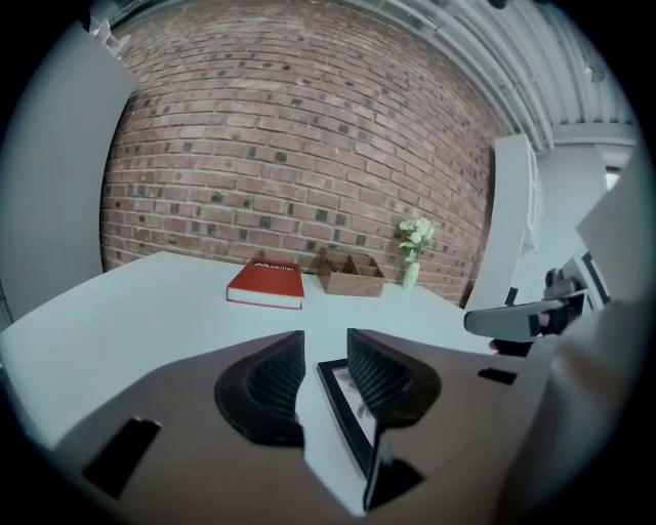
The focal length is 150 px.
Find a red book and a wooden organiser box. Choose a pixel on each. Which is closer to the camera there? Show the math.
Red book: at (264, 283), depth: about 34.6 cm
Wooden organiser box: at (335, 271), depth: about 43.6 cm
Compare the depths: 34.6 < 43.6
Closer: red book
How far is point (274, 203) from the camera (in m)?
0.496
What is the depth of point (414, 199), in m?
0.614
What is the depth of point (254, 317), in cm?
27.1
